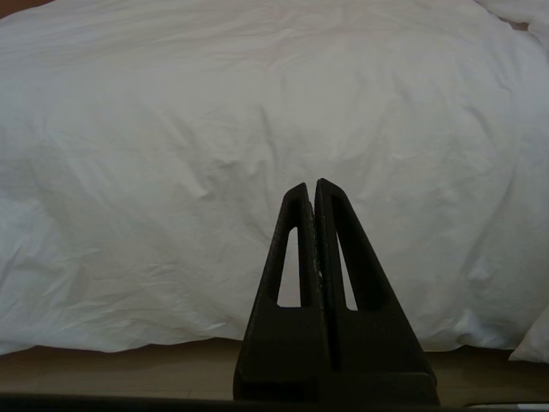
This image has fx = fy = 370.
So how far away from us is the spot at column 132, row 158 in this picture? Use a full sentence. -> The spot at column 132, row 158 is at a depth of 46.8 cm.
The spot at column 156, row 210 to the spot at column 221, row 267, how far? Use a full sentence. -> Going straight from the spot at column 156, row 210 to the spot at column 221, row 267 covers 11.3 cm.
Which object, the spot at column 382, row 211 or the spot at column 59, row 379, has more distance to the camera? Use a full sentence. -> Between the spot at column 382, row 211 and the spot at column 59, row 379, the object deeper in the scene is the spot at column 59, row 379.
Give me the depth of the spot at column 221, row 267. Use a full sentence. -> The picture puts the spot at column 221, row 267 at a depth of 50.1 cm.
How far into the scene is the spot at column 51, row 120, counting from the camera? Use a full sentence. -> The distance between the lens and the spot at column 51, row 120 is 47.7 cm.
How far is the spot at column 257, row 113 from me, looking through this camera? Use a full sentence. -> Seen from the camera, the spot at column 257, row 113 lies at a depth of 47.2 cm.
How far away from the viewer does the spot at column 156, row 210 sit? Use a full sentence. -> The camera is separated from the spot at column 156, row 210 by 47.1 cm.
